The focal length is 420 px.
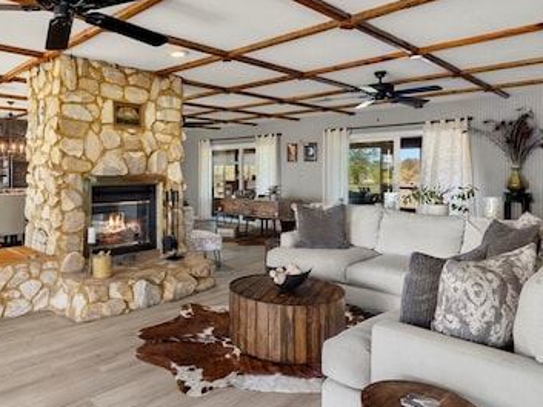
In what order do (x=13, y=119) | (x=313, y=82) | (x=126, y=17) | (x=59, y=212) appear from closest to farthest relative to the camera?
1. (x=126, y=17)
2. (x=59, y=212)
3. (x=313, y=82)
4. (x=13, y=119)

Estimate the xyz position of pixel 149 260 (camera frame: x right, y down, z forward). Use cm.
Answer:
(-134, 62, 449)

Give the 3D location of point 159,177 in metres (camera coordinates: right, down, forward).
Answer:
(-1.29, -0.30, 4.64)

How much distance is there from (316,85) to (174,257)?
2.90 meters

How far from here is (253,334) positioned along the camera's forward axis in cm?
298

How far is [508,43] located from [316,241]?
253 centimetres

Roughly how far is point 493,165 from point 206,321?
5566 millimetres

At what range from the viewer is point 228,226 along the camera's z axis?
30.0ft

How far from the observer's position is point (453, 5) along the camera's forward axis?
310 centimetres

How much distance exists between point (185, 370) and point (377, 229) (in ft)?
9.07

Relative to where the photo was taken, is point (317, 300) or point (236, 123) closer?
point (317, 300)

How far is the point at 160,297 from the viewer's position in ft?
13.7

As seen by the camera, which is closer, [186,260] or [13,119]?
[186,260]

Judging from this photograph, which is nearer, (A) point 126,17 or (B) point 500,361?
(B) point 500,361

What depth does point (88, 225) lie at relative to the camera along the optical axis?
4.02 meters

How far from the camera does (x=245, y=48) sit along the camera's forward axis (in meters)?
3.82

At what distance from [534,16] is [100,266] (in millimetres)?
4034

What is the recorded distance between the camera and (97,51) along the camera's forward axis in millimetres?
3698

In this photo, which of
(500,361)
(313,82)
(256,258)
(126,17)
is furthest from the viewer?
(256,258)

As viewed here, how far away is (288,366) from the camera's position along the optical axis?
2926 millimetres

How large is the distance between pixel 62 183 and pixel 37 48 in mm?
1284

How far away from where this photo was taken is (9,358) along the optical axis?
282 cm

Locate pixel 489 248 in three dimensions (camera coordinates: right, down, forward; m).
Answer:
(1.52, 0.31, 3.37)
